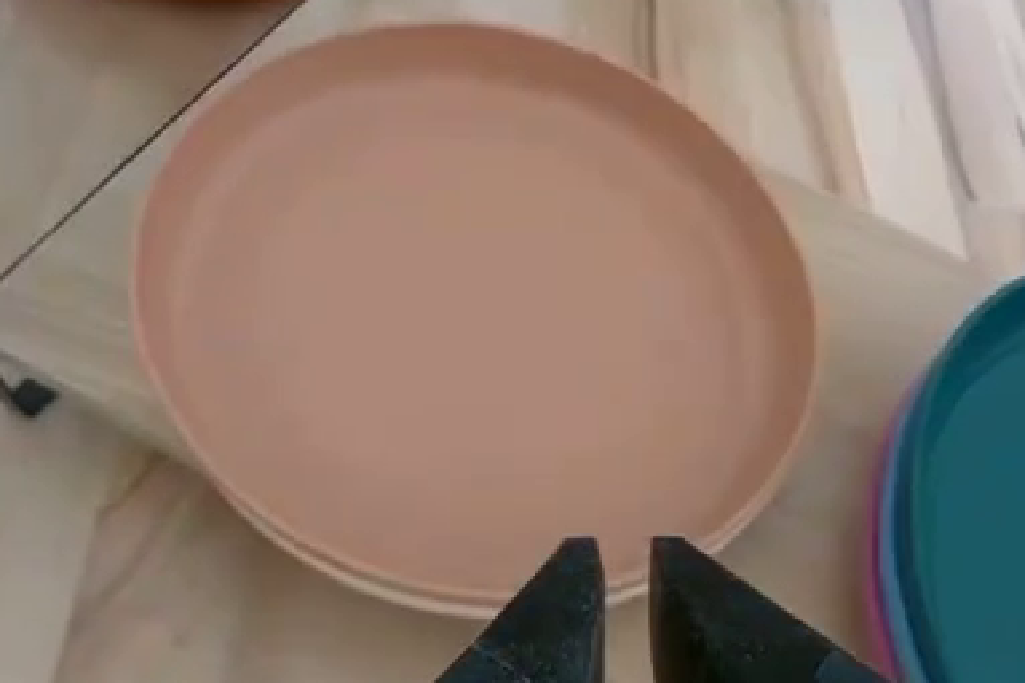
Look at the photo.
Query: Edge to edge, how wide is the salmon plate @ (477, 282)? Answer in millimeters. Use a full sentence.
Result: The salmon plate @ (477, 282) is approximately 183 mm in width.
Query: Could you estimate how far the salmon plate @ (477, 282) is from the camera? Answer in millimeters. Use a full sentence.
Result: The range from the camera to the salmon plate @ (477, 282) is 260 mm.
